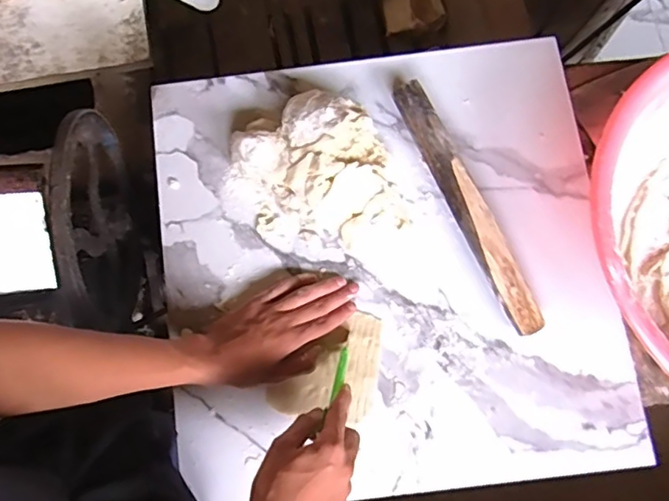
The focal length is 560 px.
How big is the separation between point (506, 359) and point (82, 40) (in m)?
0.785

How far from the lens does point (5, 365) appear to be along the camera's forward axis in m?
0.360

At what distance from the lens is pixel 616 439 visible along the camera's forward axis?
0.602 m

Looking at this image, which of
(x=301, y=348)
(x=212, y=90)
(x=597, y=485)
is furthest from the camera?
(x=597, y=485)

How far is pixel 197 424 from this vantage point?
0.582 meters

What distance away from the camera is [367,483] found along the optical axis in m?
0.580

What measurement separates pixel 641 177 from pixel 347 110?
34.9cm

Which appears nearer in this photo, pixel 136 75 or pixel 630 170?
pixel 630 170

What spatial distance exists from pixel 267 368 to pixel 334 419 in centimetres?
9.8

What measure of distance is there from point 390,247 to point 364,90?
191 mm

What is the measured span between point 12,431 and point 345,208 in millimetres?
382

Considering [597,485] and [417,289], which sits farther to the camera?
[597,485]

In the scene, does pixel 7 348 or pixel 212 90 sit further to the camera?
pixel 212 90

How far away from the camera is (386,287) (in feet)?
2.039

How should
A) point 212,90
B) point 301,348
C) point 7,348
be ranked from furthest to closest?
point 212,90, point 301,348, point 7,348

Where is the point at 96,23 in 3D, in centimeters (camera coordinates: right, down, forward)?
(-38.6, -36.9, 87.4)

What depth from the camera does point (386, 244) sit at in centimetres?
63.3

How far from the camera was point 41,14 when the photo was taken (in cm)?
86.8

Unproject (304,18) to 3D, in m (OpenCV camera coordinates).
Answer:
(-0.059, -0.458, 1.092)

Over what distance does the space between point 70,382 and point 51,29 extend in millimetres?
695

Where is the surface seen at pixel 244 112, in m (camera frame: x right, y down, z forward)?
(-0.105, -0.162, 0.643)

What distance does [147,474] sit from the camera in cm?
48.4

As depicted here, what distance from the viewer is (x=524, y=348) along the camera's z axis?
0.616 m
